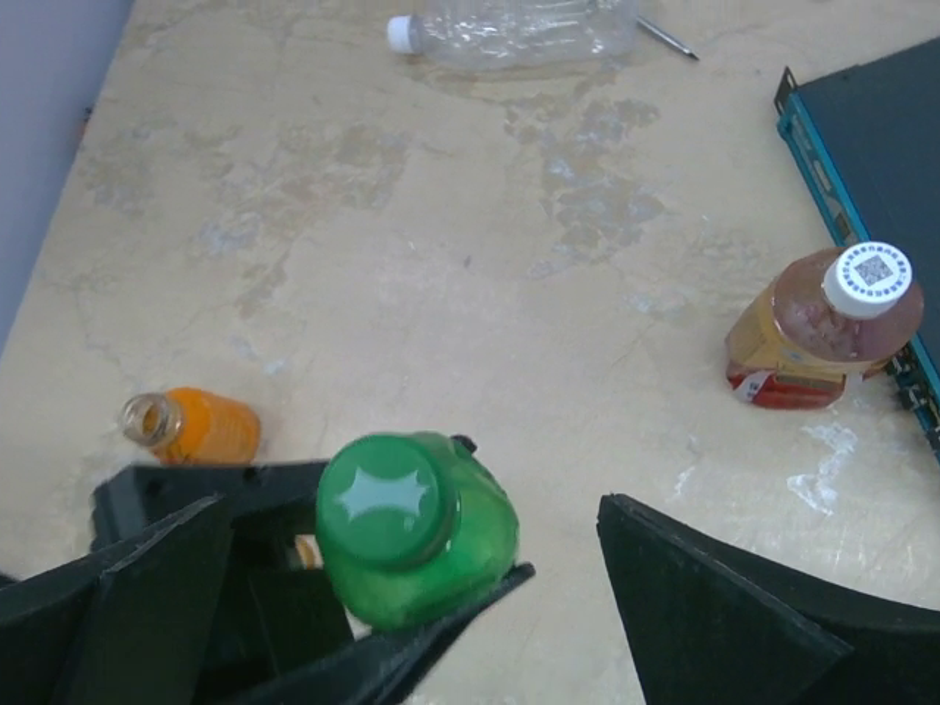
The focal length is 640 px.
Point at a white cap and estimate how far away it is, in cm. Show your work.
Position in the image: (868, 278)
Edge pixels: (841, 254), (892, 304)
Apparent size = √((892 - 841)² + (304 - 254)²) = 71 px
Actual size ≈ 3.0 cm
Distance = focal length × actual size / apparent size = 640 × 3.0 / 71 = 27.0 cm
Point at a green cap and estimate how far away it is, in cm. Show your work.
Position in the image: (384, 491)
Edge pixels: (317, 500), (454, 500)
Apparent size = 454 - 317 = 137 px
Actual size ≈ 2.9 cm
Distance = focal length × actual size / apparent size = 640 × 2.9 / 137 = 13.5 cm
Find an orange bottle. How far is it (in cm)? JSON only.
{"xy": [194, 426], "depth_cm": 47.3}
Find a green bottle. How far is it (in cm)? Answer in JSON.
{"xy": [419, 528], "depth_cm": 13.1}
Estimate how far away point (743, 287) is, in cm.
46.5
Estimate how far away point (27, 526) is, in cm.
60.5
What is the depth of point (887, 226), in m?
0.406
